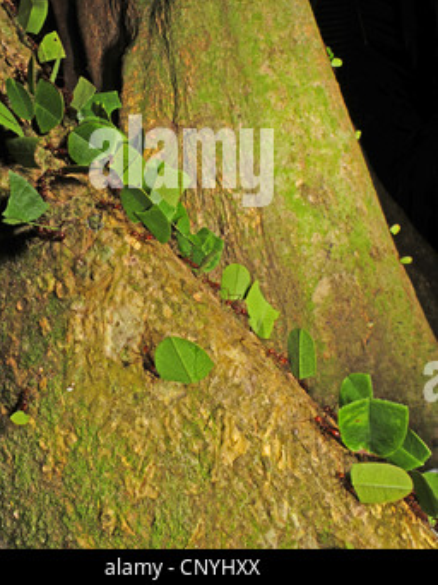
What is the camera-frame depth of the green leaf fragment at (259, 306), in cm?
43.5
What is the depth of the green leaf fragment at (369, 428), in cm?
38.6
